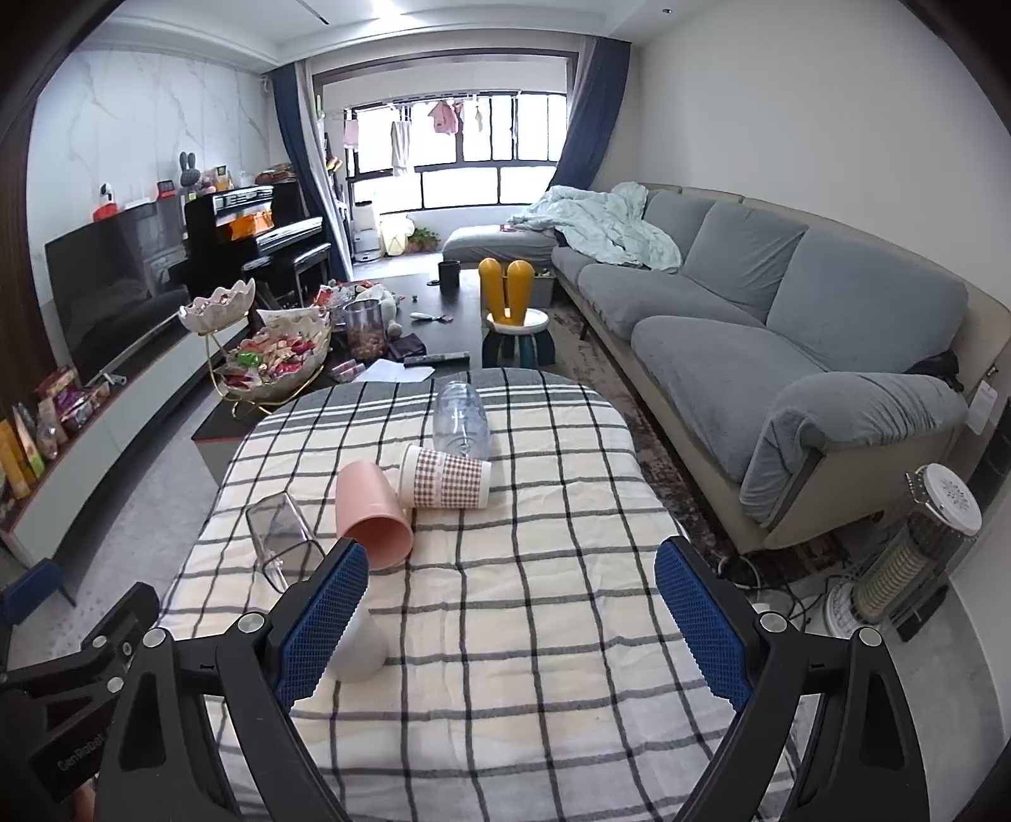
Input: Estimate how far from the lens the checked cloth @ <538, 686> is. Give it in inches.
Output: 10.5in
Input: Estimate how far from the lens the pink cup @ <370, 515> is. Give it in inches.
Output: 12.8in
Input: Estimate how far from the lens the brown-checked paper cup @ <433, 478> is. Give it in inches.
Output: 15.3in
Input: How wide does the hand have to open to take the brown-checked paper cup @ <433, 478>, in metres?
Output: 0.056m
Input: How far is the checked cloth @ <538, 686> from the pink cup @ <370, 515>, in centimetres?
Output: 20.5cm
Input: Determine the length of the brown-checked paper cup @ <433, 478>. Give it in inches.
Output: 3.6in
